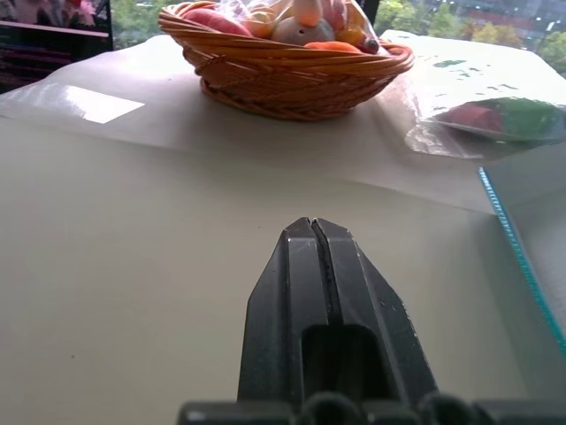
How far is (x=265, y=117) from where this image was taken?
1.213ft

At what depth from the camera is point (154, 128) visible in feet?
1.04

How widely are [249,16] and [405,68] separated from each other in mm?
176

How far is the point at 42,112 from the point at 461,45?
51.4 centimetres

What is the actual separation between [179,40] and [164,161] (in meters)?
0.12

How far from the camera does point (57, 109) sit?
31.5cm

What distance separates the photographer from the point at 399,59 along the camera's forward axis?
31.1 cm

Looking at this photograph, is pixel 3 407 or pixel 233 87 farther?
pixel 233 87

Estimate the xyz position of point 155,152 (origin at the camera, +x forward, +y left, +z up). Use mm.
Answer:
(283, 104, 52)

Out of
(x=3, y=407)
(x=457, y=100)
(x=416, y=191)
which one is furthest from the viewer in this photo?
(x=457, y=100)

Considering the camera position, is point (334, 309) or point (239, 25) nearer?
point (334, 309)

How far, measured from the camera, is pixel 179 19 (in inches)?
12.18

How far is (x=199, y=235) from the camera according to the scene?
0.692 feet

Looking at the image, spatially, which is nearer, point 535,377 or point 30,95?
point 535,377

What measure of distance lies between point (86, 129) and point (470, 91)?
376 millimetres

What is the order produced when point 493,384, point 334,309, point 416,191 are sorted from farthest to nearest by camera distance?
point 416,191
point 493,384
point 334,309

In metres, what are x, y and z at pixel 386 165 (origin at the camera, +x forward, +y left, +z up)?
(0.316, -0.094, 0.046)

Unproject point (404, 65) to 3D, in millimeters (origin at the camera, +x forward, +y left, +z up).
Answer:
(318, -112, 140)

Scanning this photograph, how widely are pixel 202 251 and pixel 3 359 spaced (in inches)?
3.88

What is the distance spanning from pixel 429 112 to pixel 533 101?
0.11m

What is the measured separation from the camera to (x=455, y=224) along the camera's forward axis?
0.825ft

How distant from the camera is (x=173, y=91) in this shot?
39.0cm

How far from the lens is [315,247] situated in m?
0.08
